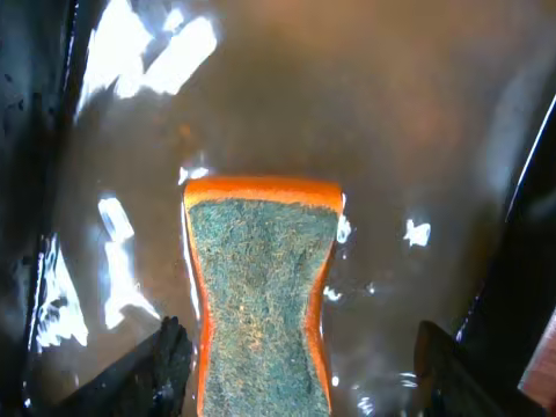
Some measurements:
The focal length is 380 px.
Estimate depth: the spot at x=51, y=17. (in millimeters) About 121 mm
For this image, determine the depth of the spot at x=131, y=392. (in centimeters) About 6.7 cm
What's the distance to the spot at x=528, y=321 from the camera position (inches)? About 5.1 in
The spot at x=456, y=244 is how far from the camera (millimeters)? About 154 mm
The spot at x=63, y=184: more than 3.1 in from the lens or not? Yep
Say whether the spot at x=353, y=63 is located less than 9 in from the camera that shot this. Yep
